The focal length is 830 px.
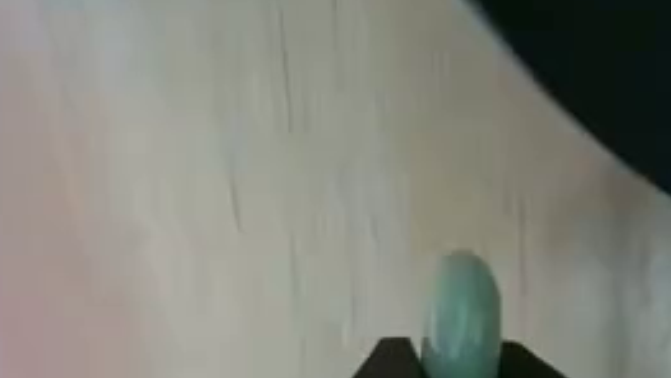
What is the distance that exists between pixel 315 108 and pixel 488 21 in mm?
26

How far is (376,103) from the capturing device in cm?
11.0

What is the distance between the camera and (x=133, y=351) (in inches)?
5.34

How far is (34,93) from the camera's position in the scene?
0.387 feet

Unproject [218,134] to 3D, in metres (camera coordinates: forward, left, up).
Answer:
(0.116, 0.016, 0.007)

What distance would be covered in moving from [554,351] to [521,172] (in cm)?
3.0

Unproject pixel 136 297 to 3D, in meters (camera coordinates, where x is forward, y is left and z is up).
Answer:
(0.131, 0.031, -0.017)

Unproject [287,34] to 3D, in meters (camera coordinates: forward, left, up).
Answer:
(0.108, 0.006, 0.020)

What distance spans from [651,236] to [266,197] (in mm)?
54

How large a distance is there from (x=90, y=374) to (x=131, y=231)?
0.03m

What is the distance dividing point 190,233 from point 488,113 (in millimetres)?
47

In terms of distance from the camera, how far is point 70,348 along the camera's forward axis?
5.43 inches

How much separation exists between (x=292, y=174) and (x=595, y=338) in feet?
0.17

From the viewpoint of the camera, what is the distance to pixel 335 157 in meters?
0.11

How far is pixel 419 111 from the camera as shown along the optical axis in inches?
4.30

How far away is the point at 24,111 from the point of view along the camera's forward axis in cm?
12.0

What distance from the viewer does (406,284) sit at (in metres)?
0.12

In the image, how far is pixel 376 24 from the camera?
10.5cm

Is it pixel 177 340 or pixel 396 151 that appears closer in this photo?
pixel 396 151
